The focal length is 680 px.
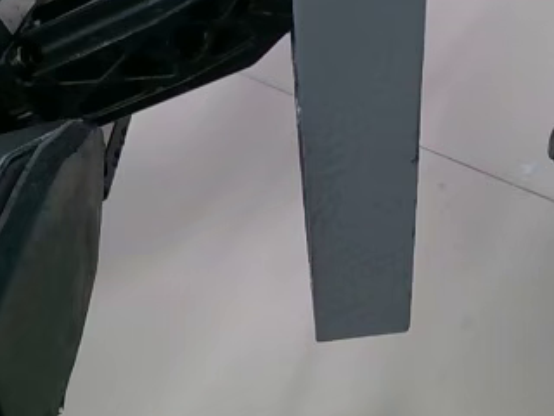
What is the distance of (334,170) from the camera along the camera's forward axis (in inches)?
3.79

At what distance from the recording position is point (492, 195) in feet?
0.92

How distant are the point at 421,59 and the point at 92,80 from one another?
80 mm

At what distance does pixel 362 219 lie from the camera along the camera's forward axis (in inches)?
4.02

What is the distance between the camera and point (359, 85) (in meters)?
0.09

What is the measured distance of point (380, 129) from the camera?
92 mm

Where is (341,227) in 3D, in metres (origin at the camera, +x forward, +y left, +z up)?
(0.103, -0.010, -0.003)

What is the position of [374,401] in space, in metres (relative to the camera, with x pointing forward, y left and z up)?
(0.255, -0.035, -0.068)

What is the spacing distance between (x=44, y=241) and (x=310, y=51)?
0.128ft

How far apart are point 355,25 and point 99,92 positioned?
0.08 m

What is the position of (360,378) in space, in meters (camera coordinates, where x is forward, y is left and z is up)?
(0.262, -0.031, -0.062)

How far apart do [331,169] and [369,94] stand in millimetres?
13

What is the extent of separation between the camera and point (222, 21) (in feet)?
0.44

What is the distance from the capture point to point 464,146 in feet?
0.98

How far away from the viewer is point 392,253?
10.6cm

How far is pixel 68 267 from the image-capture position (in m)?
0.08

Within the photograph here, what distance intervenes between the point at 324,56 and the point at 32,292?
0.144 feet

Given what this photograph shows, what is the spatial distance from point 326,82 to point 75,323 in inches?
1.70
